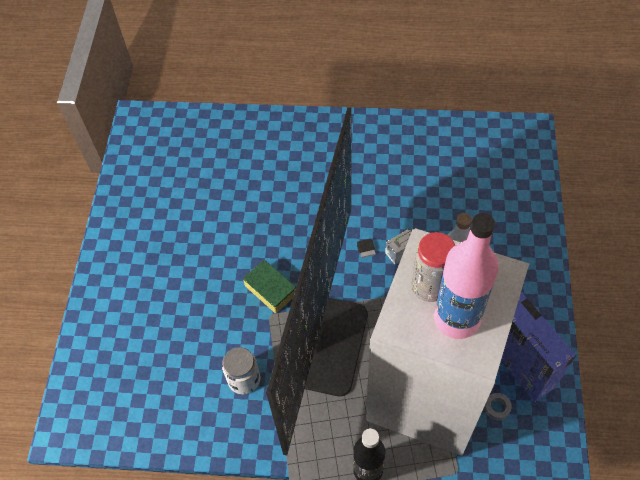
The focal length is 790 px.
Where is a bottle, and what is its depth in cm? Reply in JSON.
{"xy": [368, 456], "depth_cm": 144.9}
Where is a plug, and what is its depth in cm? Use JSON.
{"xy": [366, 248], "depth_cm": 185.5}
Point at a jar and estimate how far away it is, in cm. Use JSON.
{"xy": [430, 265], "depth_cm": 121.9}
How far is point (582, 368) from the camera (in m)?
2.562
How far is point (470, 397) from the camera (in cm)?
133.3
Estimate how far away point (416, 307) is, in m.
1.321
